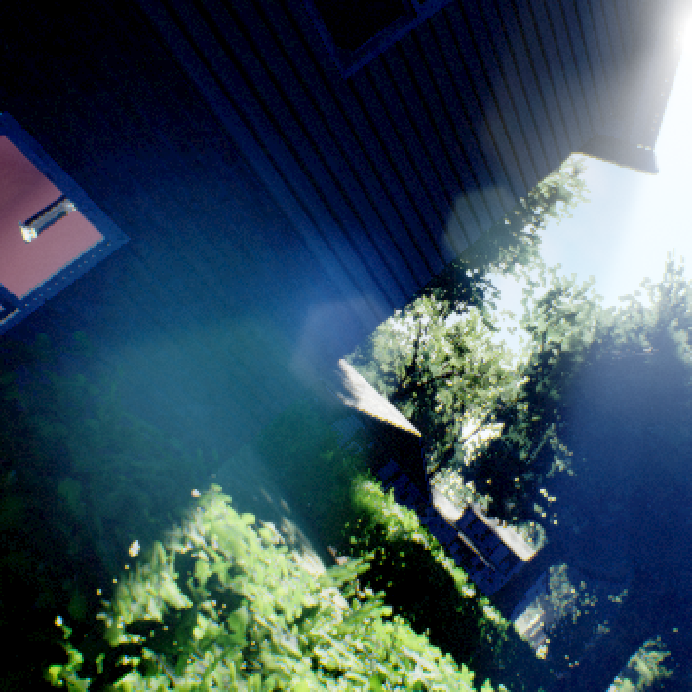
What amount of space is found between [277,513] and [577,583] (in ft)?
200

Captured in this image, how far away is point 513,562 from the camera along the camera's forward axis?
7716cm

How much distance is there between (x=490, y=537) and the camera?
80584 mm

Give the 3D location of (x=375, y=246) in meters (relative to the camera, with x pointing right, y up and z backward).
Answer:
(0.27, 0.88, -5.42)

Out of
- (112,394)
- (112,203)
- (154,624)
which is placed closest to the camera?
(154,624)

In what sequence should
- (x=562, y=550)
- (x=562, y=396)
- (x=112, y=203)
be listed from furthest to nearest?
1. (x=562, y=550)
2. (x=562, y=396)
3. (x=112, y=203)

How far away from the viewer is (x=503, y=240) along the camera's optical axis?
35.5 meters

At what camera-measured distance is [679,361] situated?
25.9 meters

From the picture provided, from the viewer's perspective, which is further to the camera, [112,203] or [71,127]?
[112,203]

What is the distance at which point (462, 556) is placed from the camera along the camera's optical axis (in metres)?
80.9

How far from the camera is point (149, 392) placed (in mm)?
5054

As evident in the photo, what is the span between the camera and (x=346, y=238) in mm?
5241

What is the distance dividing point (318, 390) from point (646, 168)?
105 feet

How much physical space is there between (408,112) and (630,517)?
26.5m

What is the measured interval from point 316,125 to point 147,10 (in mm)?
1352

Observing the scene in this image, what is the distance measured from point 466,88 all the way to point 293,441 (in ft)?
62.8

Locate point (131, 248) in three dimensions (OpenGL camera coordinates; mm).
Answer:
(-1446, 689, -4465)

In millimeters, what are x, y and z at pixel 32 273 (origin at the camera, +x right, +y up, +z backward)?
(-4616, 1135, -9961)

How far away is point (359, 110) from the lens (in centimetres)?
475

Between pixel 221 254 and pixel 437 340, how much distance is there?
2360 inches

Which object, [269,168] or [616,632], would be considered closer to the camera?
[269,168]

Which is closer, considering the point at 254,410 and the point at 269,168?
the point at 269,168

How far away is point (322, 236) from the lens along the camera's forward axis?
5.13 metres
